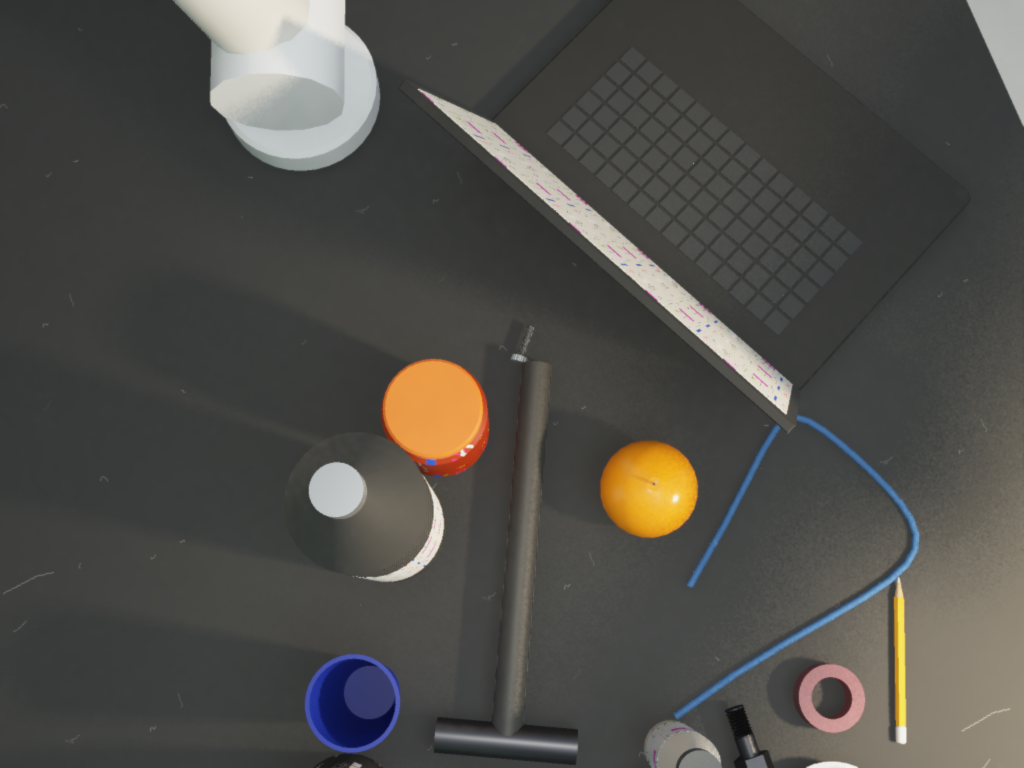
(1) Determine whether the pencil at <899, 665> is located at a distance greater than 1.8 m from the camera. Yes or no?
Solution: no
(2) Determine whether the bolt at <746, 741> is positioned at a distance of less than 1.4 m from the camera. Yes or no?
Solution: yes
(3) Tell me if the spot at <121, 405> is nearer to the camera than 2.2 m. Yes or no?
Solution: yes
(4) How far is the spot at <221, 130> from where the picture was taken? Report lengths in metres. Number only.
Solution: 0.996
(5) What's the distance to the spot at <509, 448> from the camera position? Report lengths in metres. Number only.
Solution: 0.943
